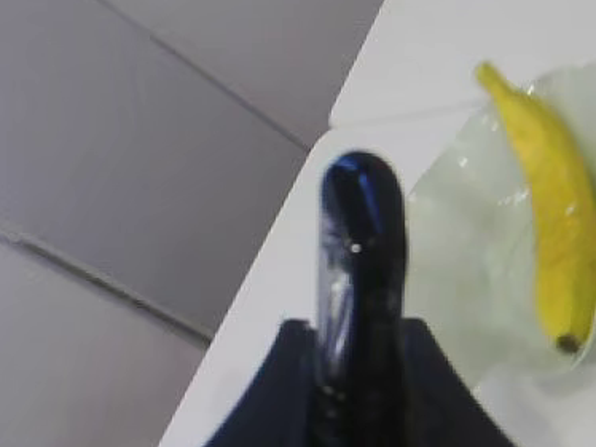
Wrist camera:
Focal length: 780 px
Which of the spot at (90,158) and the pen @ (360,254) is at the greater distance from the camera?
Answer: The spot at (90,158).
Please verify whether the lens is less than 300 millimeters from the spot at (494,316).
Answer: No.
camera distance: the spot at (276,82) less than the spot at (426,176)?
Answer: No.
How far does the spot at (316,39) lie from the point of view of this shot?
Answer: 1576 millimeters.
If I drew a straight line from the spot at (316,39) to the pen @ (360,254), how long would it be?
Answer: 1540 millimeters.
